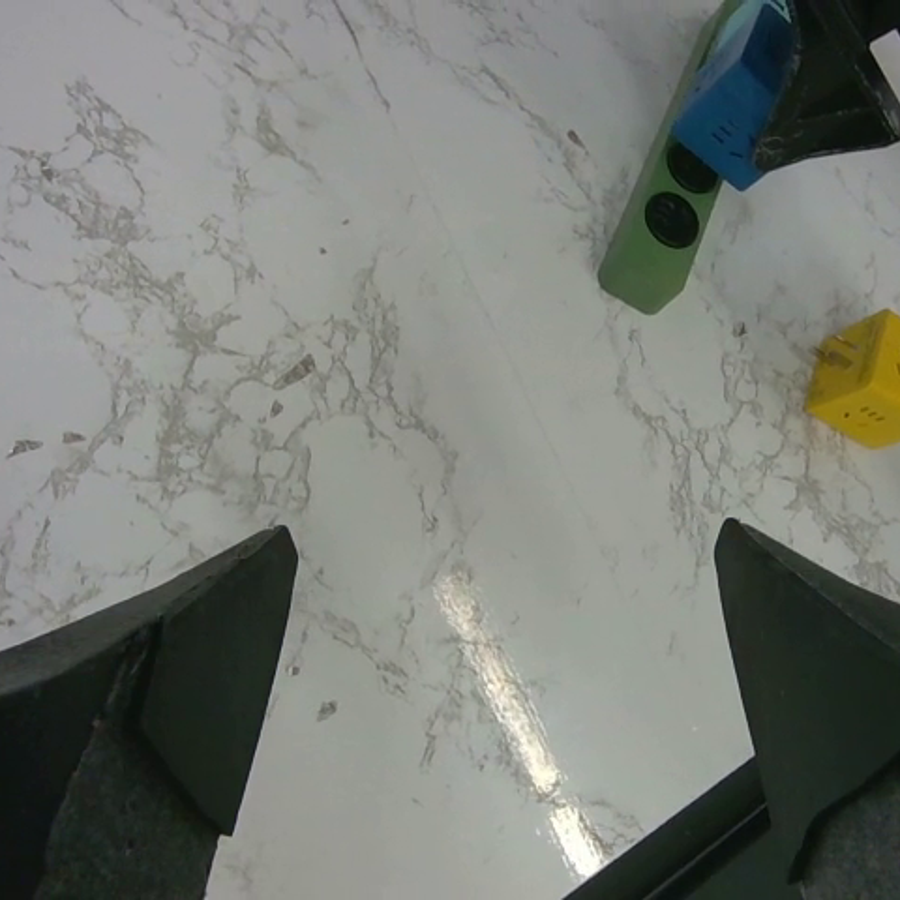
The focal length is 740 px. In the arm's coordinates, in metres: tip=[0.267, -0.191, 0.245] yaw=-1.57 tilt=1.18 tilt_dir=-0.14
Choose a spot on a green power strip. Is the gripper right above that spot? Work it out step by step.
Green power strip: at (660, 229)
Going straight down, the gripper lands at: (361, 615)
Gap right in the image ≈ 0.160 m
Gap up in the image ≈ 0.226 m
Image right, in the arm's axes = (cos(yaw), sin(yaw)) = (cos(-1.57), sin(-1.57)) = (0.001, -1.000)
Image up, in the arm's axes = (-sin(yaw), cos(yaw)) = (1.000, 0.001)
Move = gap right × image right + gap up × image up = 0.160 × (0.001, -1.000) + 0.226 × (1.000, 0.001) = (0.226, -0.160) m
New position = tip + move = (0.267, -0.191) + (0.226, -0.160) = (0.493, -0.351) m
Distance to move = √(0.226² + (-0.160)²) = 0.277 m
Lined up (within 0.02 m)? 0.277 ≥ 0.02, so no
